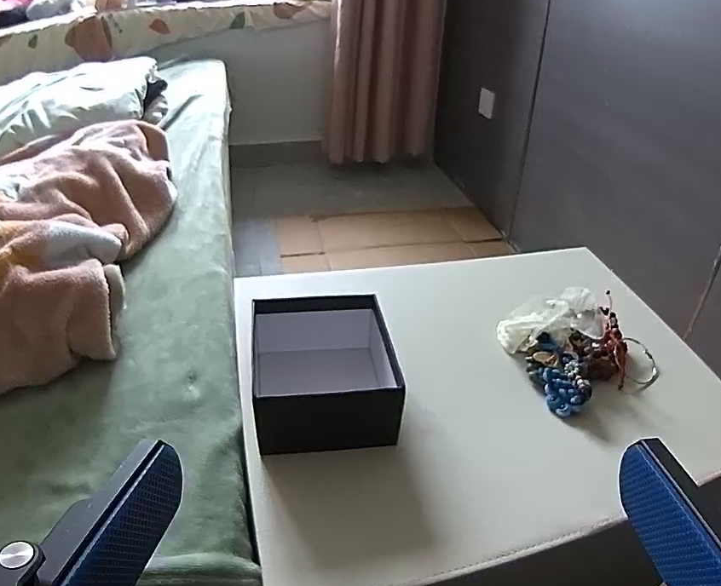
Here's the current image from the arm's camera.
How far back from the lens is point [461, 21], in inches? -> 65.2 inches
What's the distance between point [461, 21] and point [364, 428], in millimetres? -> 1708 millimetres
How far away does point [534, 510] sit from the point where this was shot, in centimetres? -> 32.2 centimetres
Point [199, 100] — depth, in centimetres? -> 119.0 centimetres
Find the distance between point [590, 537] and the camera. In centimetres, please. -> 30.2 centimetres
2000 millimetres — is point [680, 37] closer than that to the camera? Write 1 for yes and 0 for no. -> 1
